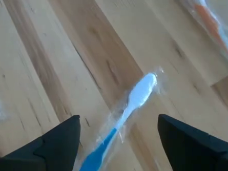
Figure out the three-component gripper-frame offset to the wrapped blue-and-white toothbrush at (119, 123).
left by 0.0 cm, down by 1.0 cm, forward by 1.2 cm
